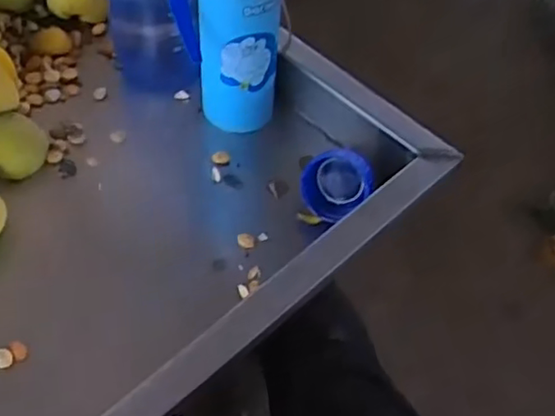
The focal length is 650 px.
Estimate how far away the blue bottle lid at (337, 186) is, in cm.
54.3
